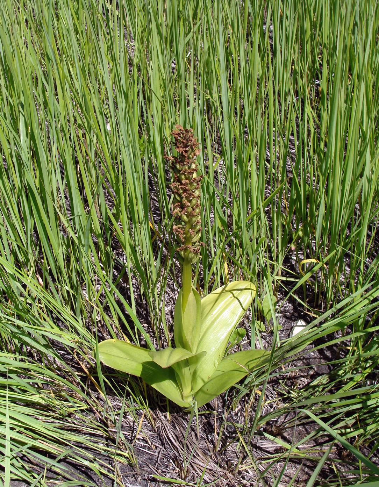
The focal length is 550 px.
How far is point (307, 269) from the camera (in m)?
0.914
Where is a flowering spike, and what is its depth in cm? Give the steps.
Location: (186, 194)
Edges: (182, 127), (189, 262)
Size in the image = √((189 − 182)² + (262 − 127)²) = 135 px
Actual size ≈ 15.5 cm
Distance = focal length × actual size ÷ size in the image = 550 × 15.5 ÷ 135 = 63.1 cm
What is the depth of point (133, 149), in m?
0.746
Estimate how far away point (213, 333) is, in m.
0.744
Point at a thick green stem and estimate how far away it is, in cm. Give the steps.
Location: (186, 283)
Edges: (183, 311), (187, 261)
Size in the image = √((187 − 183)² + (311 − 261)²) = 50 px
Actual size ≈ 6.1 cm
Distance = focal length × actual size ÷ size in the image = 550 × 6.1 ÷ 50 = 67.1 cm
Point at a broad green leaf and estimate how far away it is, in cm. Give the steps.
Location: (220, 324)
Edges: (195, 388), (238, 281)
Size in the image = √((238 − 195)² + (388 − 281)²) = 115 px
Actual size ≈ 15.6 cm
Distance = focal length × actual size ÷ size in the image = 550 × 15.6 ÷ 115 = 74.6 cm
